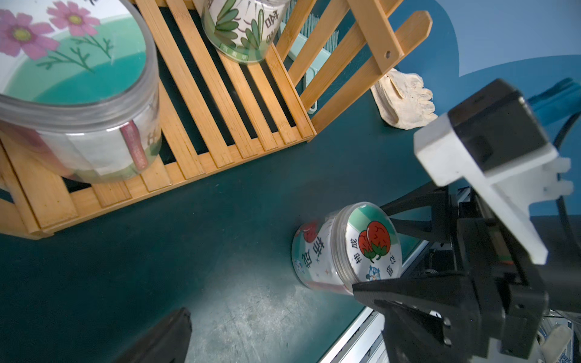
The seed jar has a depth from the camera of 169 mm.
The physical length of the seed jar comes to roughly 111 mm.
